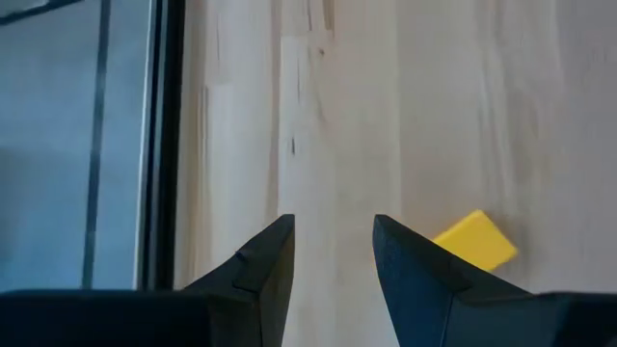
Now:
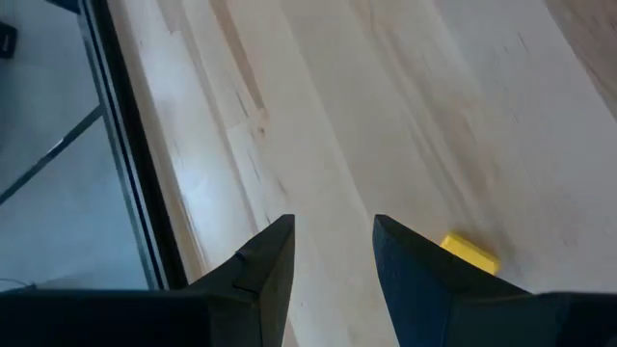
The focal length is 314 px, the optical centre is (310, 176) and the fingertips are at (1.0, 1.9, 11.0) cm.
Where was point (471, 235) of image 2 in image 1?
[497, 217]
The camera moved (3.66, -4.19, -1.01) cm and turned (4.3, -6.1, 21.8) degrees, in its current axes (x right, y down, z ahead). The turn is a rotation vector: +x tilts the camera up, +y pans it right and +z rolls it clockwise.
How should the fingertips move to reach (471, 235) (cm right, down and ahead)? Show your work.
Same point in image 1: (497, 217)
Lens distortion: small
Corrected for the turn = (497, 217) rotated by (-4.3, 6.1, -21.8) degrees = (552, 159)
Disparity in x = 552 − 471 = 81 px
Pixels from centre = 552 − 310 = 242 px
Depth = (focal length × move right − pixels from centre × move ahead) ÷ disparity = (314 × 3.66 − 242 × (-1.01)) ÷ 81 = (1149.24 − (-244.42)) ÷ 81 = 1393.66 ÷ 81 = 17.2 cm
Right of the camera = (x − centre x) × depth ÷ focal length = (471 − 310) × 17.2 ÷ 314 = 8.8 cm
Down from the camera = (y − centre y) × depth ÷ focal length = (235 − 176) × 17.2 ÷ 314 = 3.2 cm
From the fingertips = (right, down, depth) − fingertips = (8.8, 3.2, 17.2) − (1.0, 1.9, 11.0) = (7.8, 1.3, 6.2) cm
Is that point where the fingertips would close? no
